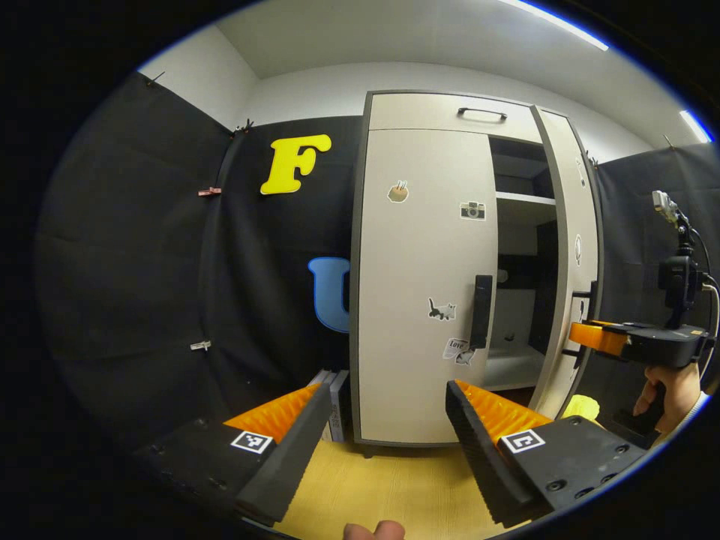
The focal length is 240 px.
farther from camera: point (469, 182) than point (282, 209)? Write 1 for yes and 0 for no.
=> 0
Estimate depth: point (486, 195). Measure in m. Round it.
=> The camera is separated from point (486, 195) by 0.39m.
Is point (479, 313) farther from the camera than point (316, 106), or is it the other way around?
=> Of point (479, 313) and point (316, 106), the camera is farther from point (316, 106).
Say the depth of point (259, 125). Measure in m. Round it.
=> In camera coordinates, point (259, 125) has a depth of 0.90m.
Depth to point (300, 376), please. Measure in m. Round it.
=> The distance from the camera to point (300, 376) is 0.91m.
